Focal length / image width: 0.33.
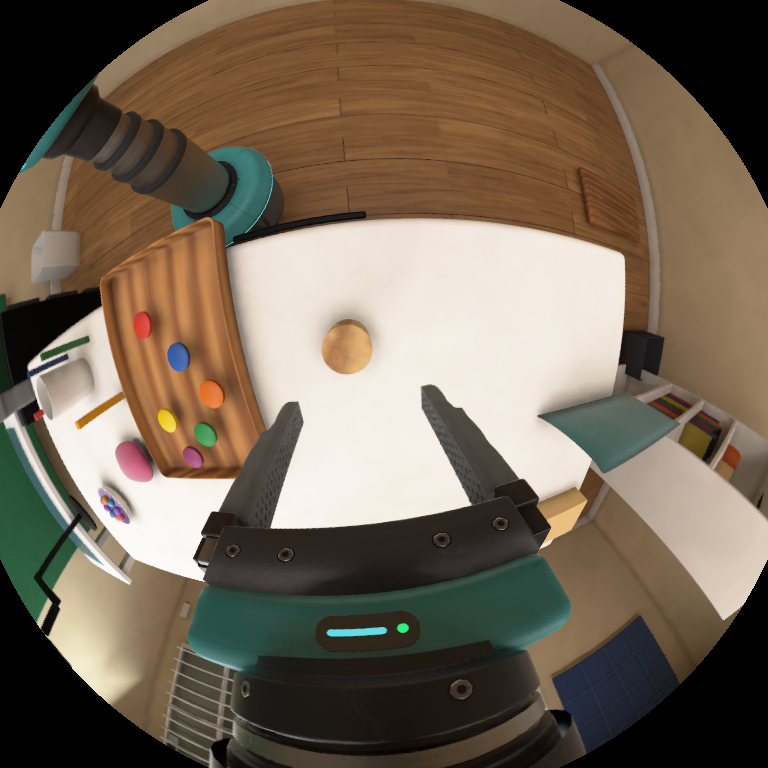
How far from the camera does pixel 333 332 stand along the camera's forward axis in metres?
0.263

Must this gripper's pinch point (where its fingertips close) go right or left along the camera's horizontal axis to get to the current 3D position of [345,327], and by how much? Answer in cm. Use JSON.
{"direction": "left", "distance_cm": 2.5}

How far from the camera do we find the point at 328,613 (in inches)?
1.33

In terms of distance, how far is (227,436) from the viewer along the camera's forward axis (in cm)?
35.0

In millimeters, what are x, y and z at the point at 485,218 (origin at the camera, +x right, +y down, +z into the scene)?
(457, -745, 914)

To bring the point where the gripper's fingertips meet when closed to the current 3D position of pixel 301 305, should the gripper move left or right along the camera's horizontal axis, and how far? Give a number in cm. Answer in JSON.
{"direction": "left", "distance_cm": 8.9}

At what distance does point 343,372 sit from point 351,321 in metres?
0.070

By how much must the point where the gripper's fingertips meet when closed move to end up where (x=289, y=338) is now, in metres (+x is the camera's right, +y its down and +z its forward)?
(-0.108, -0.073, 0.147)

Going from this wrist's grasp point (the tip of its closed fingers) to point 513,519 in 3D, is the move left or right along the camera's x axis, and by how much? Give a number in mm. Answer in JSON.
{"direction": "right", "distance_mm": 47}

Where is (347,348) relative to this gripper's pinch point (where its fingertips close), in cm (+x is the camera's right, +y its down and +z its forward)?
(-2.4, -5.2, 10.3)

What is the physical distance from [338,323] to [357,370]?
0.070 meters

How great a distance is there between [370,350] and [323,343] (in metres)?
0.052

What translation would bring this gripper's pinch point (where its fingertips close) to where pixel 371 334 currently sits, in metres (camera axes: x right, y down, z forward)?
(-0.001, -0.078, 0.157)

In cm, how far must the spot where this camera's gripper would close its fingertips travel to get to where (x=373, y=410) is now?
19.7

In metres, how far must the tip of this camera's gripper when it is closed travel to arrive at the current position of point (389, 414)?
0.204

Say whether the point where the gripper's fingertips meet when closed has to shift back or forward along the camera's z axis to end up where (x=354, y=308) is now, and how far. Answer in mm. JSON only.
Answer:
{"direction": "forward", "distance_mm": 143}

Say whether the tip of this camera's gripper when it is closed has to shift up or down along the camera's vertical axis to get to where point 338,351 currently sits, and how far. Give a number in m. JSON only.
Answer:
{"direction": "up", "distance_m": 0.049}

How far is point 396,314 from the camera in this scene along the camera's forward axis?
318mm

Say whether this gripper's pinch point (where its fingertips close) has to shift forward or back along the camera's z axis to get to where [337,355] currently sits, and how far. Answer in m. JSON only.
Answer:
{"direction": "forward", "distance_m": 0.104}

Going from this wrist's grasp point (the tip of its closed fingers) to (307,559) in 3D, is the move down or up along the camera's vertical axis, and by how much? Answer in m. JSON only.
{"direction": "down", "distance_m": 0.026}
